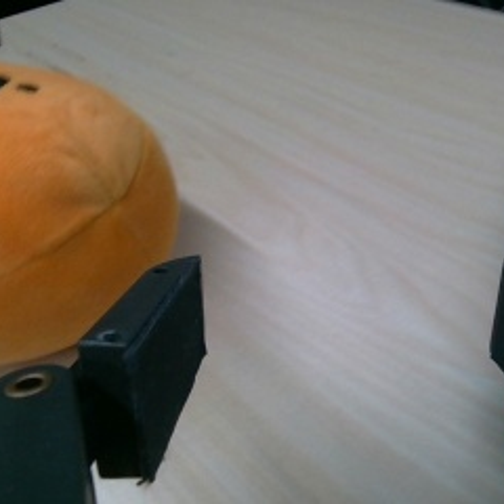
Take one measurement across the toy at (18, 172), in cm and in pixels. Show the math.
Physical size: about 10.9 cm
Edges: (18, 66), (18, 360)
Apparent size = 360 - 66 = 294 px
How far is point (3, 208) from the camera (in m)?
0.144
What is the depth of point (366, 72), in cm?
34.8
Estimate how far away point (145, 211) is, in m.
0.173
